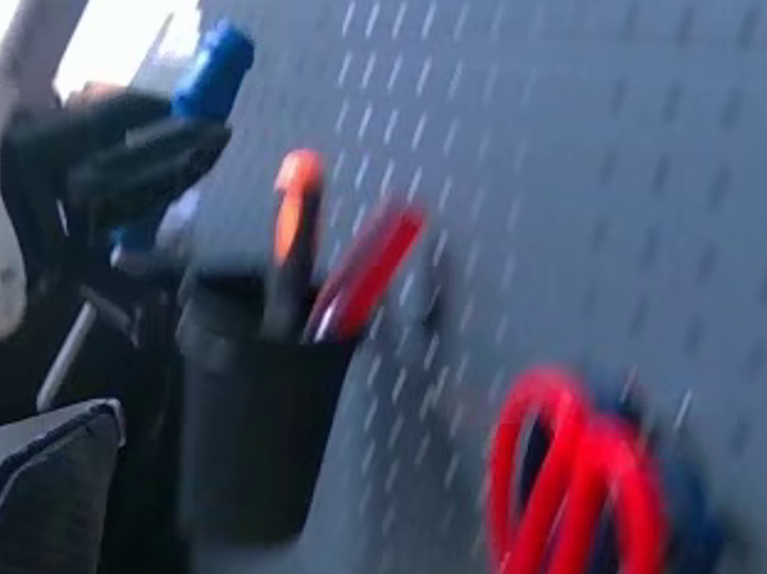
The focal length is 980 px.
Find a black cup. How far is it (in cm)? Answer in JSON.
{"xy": [260, 392], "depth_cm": 41.2}
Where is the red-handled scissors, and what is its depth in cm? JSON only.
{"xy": [598, 469], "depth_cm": 29.5}
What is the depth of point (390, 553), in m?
0.494
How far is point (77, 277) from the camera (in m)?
0.296
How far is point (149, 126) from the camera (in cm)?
30.7
